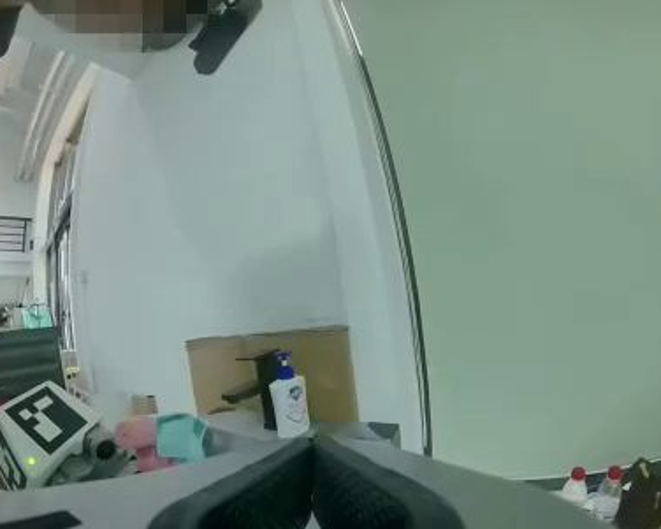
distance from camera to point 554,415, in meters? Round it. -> Approximately 0.49 m.
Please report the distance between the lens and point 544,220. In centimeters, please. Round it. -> Depth: 55 cm.
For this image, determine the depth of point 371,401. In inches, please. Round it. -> The depth is 20 in.
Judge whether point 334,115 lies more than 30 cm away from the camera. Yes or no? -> yes
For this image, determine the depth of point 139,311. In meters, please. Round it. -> Close to 0.99 m.
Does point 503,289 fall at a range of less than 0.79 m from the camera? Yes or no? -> yes
